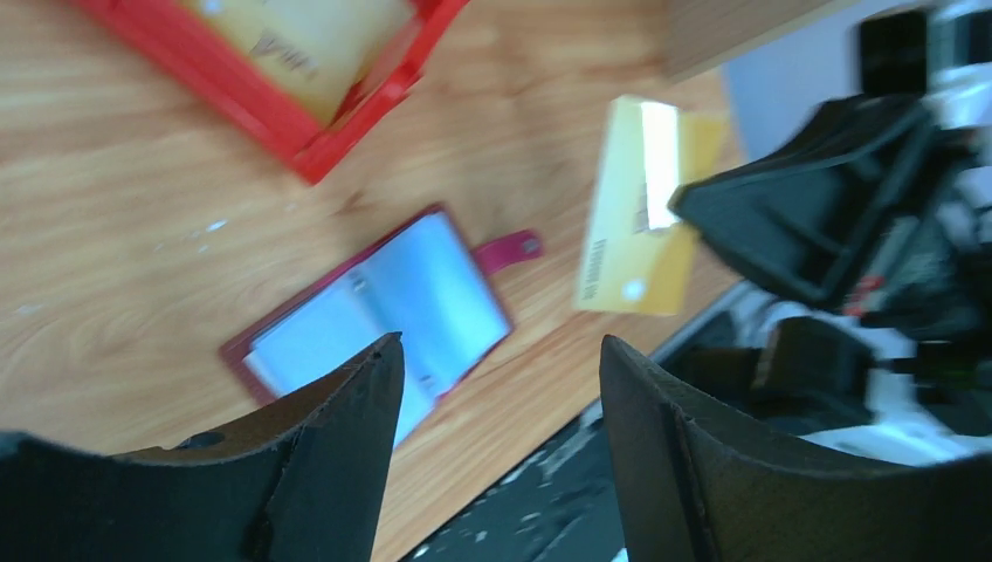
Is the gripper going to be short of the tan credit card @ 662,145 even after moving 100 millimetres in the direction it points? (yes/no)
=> no
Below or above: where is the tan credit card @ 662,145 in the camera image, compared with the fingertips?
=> above
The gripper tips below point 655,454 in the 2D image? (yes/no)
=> no
